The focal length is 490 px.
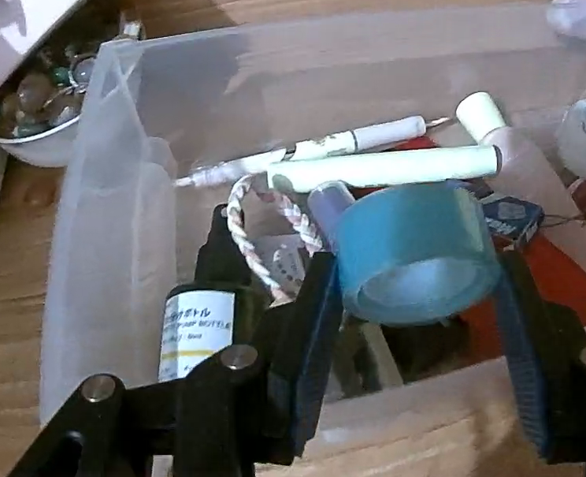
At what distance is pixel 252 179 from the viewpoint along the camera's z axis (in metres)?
0.216

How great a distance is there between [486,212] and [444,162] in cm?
3.7

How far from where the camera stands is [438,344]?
16.4cm

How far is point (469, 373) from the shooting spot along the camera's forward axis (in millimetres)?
108

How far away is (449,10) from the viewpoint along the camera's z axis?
0.624ft

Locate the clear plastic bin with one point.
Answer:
(106,186)

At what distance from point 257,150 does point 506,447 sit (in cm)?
18.1

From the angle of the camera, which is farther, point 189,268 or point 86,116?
point 189,268

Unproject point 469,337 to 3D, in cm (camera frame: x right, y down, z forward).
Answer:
(6.0, 3.7, 16.2)

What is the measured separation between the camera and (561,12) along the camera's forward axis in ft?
0.654

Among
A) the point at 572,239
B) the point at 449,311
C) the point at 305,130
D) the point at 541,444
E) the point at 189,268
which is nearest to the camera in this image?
the point at 541,444

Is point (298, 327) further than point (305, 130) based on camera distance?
No

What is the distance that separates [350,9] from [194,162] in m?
0.149

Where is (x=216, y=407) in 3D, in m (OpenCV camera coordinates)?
(-0.013, 0.027, 0.075)

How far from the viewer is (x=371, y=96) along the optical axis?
231mm

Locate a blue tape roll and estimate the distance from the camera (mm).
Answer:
(413, 253), 98 mm

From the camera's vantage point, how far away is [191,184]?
24.0 cm

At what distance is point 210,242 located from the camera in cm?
18.5

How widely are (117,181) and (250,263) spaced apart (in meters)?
0.064
